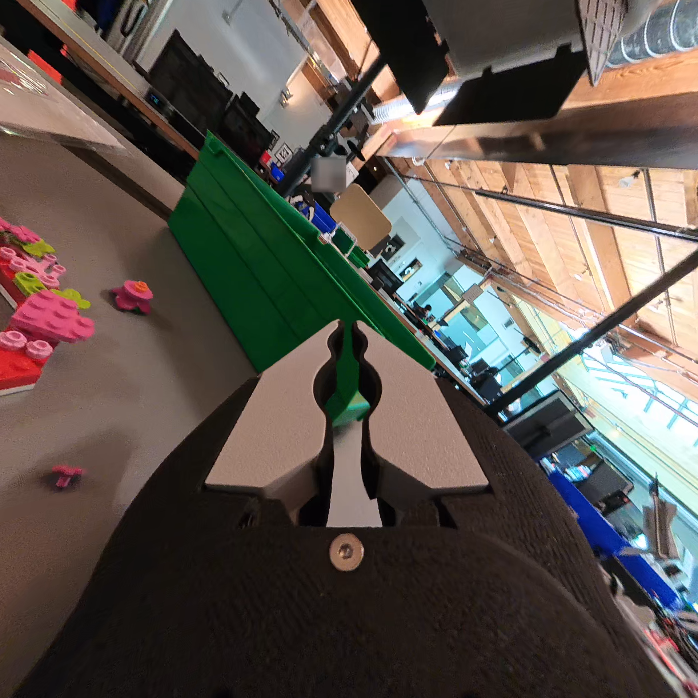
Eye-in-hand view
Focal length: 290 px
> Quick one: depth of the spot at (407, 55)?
426mm.
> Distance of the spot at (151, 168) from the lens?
Around 407mm.
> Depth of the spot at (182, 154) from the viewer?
I'd estimate 1350mm.
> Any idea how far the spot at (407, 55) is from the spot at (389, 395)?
Straight line: 560mm.
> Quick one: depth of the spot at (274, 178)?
The camera is 3510mm from the spot at (274, 178).
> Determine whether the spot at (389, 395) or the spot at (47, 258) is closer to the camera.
The spot at (389, 395) is nearer.
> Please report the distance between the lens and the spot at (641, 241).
It's roughly 3760mm from the lens.
